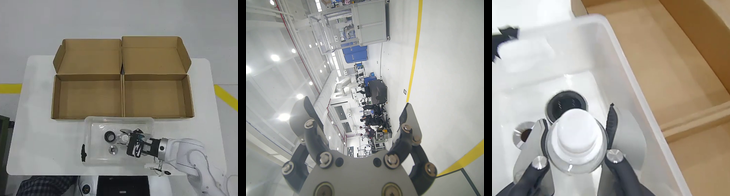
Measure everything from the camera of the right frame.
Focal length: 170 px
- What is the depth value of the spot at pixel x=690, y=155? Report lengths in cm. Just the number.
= 26.3
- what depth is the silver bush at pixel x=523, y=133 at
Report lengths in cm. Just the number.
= 18.8
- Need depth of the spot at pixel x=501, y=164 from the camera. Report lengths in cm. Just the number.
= 20.7
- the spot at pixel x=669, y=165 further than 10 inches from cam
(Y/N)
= N
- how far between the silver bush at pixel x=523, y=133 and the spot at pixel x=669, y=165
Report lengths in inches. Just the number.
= 6.6
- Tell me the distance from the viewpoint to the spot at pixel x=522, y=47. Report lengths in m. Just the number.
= 0.213
